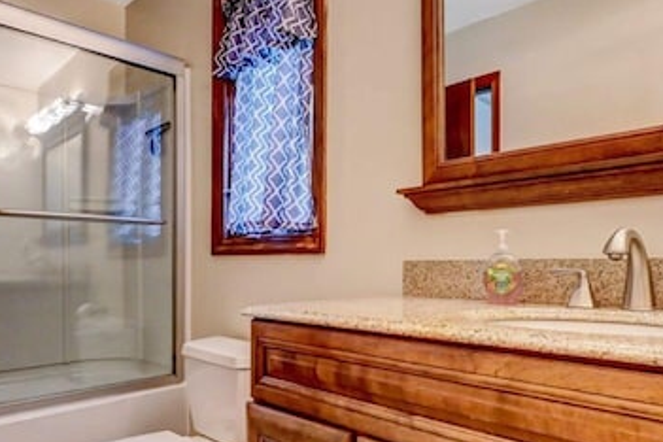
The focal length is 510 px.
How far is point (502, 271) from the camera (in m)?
1.176
